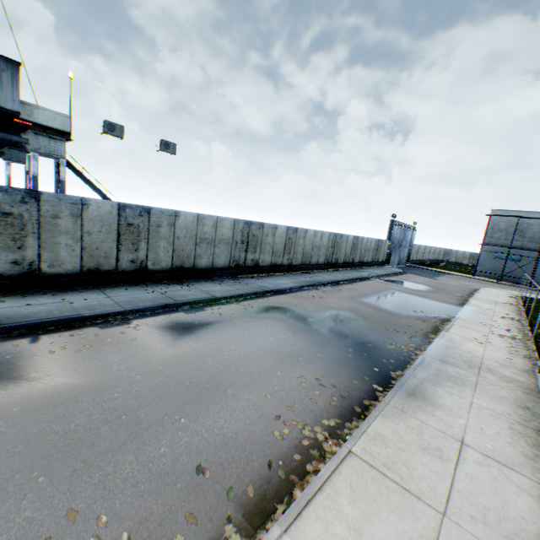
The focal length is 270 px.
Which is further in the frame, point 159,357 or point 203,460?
point 159,357

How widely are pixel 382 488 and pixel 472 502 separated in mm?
1295

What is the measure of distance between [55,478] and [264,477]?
2.79m

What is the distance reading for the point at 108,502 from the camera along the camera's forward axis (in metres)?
3.36

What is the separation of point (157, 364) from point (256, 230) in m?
11.5

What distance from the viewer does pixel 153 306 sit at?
961 centimetres

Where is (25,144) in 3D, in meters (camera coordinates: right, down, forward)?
(-10.84, -5.56, 11.98)

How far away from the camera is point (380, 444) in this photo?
4.68 meters

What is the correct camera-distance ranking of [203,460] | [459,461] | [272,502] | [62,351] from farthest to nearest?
[62,351] > [459,461] > [203,460] > [272,502]

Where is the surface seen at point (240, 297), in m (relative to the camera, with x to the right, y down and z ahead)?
(-1.38, 1.30, 12.77)

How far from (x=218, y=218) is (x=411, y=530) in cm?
1347

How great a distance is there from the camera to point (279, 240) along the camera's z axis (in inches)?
739

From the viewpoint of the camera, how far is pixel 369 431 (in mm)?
4949

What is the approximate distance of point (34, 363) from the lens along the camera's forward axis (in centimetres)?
583

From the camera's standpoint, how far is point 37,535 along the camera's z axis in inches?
116

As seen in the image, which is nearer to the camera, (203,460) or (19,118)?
(203,460)

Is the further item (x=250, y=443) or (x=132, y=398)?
(x=132, y=398)

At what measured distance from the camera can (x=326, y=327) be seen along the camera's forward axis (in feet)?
34.4

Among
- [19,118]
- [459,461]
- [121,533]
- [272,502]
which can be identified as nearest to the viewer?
[121,533]

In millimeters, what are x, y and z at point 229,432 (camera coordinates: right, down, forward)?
(-701, 2841, 4723)

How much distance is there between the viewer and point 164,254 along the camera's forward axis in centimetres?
1266

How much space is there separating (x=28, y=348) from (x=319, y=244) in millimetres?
19557

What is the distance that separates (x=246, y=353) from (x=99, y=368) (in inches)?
138
